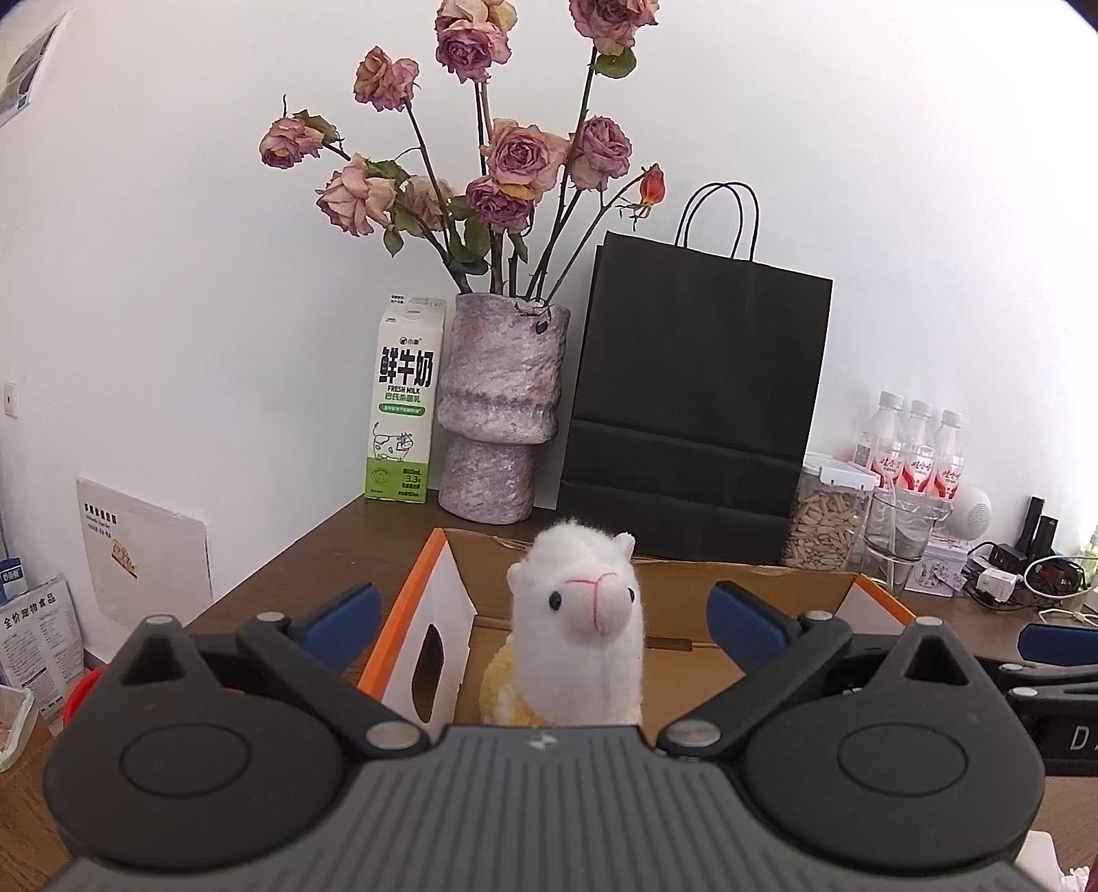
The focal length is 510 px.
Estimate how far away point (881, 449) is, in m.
0.56
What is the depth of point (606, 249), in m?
0.50
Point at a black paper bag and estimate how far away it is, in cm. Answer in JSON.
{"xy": [703, 351], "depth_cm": 50.1}
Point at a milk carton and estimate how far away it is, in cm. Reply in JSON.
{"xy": [410, 335], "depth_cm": 53.6}
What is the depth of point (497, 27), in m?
0.36
